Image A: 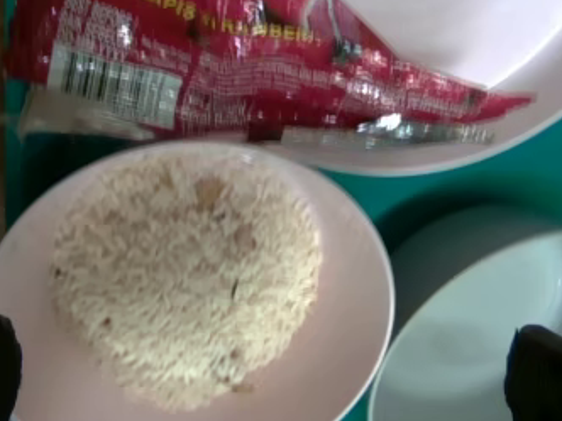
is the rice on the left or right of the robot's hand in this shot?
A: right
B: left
B
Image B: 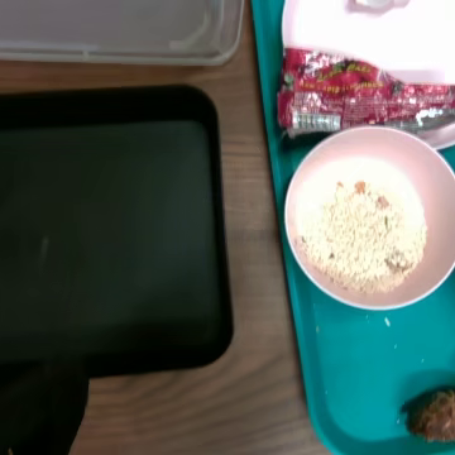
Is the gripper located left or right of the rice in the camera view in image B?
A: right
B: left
B
